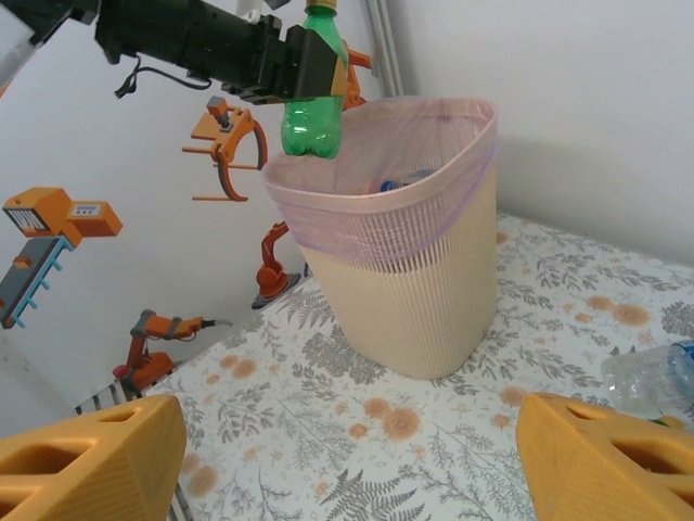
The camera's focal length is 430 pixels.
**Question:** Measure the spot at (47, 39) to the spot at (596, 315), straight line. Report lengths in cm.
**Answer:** 66.3

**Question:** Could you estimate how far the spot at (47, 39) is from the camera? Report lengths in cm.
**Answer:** 29.3

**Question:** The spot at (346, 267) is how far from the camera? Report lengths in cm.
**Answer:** 49.2

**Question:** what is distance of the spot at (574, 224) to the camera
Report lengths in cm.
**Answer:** 77.8

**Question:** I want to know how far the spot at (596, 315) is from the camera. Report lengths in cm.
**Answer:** 58.3

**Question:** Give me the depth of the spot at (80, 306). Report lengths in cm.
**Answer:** 68.5

